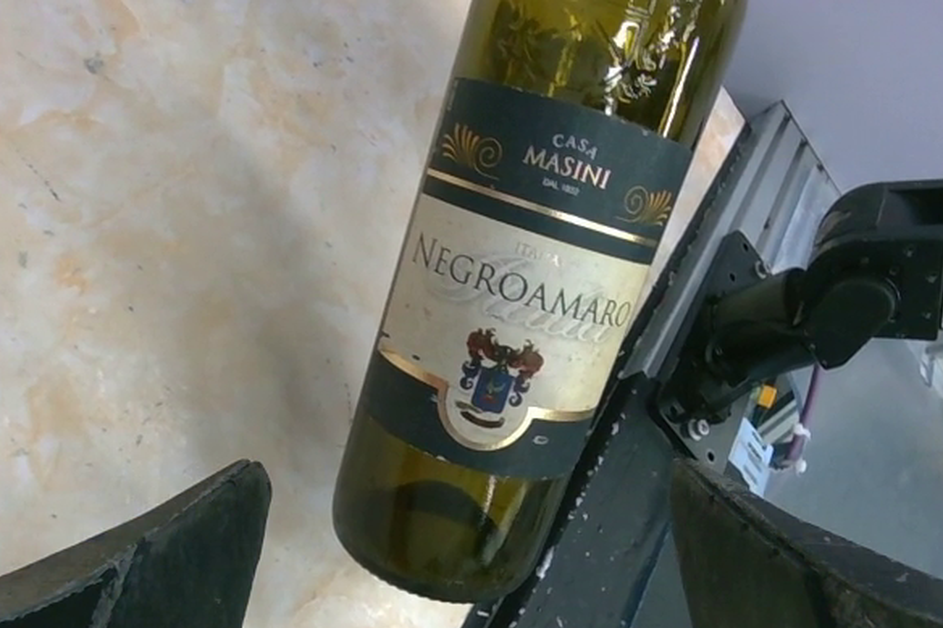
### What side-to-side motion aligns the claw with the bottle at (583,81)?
Just about 2.9 cm to the right.

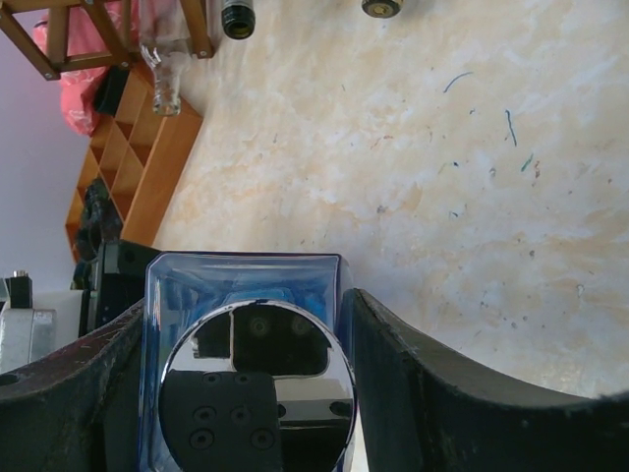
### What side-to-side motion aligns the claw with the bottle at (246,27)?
Just about 1.8 cm to the left.

